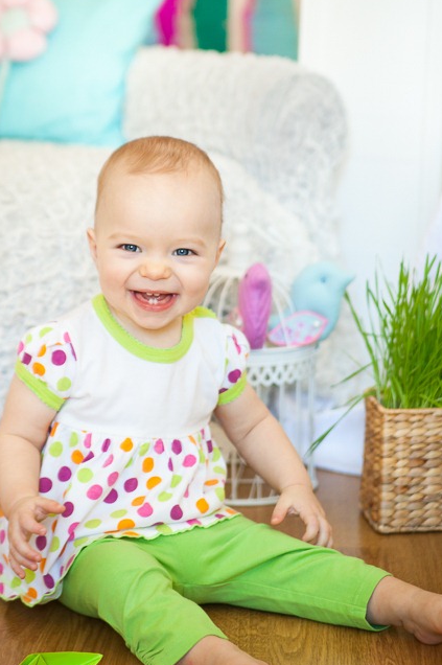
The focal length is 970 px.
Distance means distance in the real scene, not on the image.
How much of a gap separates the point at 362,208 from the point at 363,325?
283 millimetres

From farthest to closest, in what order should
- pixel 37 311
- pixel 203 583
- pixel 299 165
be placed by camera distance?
pixel 299 165
pixel 37 311
pixel 203 583

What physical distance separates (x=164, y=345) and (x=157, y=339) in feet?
0.04

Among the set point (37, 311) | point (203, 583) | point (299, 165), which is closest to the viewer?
point (203, 583)

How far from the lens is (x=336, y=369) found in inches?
72.4

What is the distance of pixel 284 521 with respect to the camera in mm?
1414

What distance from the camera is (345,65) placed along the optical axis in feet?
6.87

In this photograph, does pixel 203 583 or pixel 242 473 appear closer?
pixel 203 583

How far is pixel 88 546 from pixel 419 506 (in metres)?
0.53

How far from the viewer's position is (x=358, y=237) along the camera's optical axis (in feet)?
6.98

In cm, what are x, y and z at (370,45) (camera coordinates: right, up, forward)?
(32, 62, 208)

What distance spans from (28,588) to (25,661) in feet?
0.54

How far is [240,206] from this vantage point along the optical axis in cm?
172

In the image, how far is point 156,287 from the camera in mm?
1074

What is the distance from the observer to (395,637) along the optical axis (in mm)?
1050

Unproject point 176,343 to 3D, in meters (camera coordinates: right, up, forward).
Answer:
(-0.05, -0.01, 1.16)

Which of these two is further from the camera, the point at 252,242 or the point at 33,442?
the point at 252,242

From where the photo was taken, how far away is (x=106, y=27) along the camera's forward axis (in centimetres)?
199

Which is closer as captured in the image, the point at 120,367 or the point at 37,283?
the point at 120,367

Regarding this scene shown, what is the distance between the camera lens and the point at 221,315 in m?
1.59

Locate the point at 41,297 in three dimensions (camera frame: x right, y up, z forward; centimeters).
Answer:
(-27, 5, 148)

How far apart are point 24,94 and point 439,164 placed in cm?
88

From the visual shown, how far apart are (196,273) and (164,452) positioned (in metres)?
0.21
